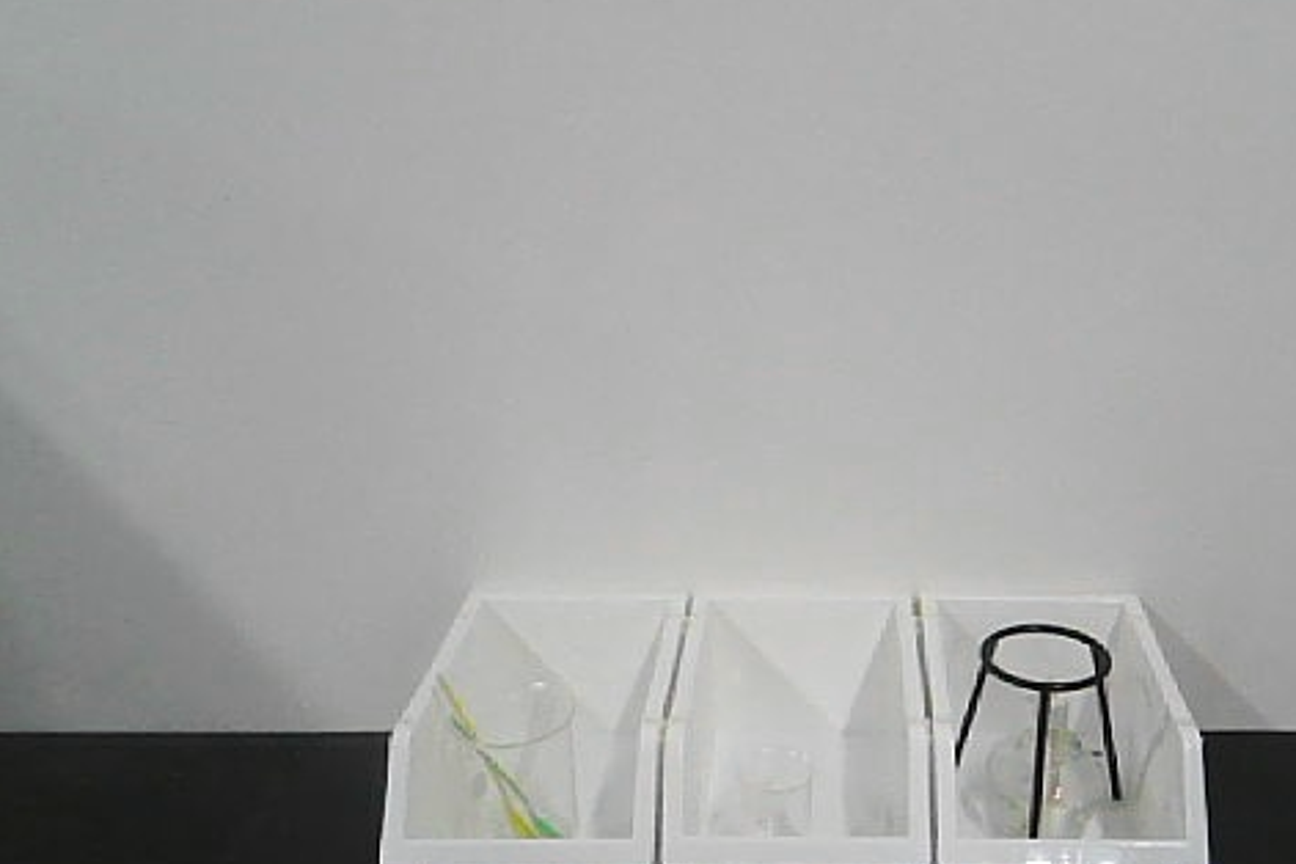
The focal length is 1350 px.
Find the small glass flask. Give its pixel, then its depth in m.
(774, 802), 0.897 m
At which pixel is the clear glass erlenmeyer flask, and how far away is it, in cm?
(1046, 780), 87.2 cm
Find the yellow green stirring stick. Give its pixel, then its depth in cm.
(518, 804), 86.3 cm
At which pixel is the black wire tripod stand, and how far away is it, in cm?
(991, 672), 95.4 cm
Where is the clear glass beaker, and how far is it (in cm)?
(532, 722), 97.1 cm
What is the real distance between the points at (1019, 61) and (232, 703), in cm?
71.0
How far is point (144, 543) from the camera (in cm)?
94.7
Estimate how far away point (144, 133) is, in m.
0.833
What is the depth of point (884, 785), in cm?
93.1
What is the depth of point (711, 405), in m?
0.902
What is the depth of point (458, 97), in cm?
82.5
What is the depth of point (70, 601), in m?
0.959
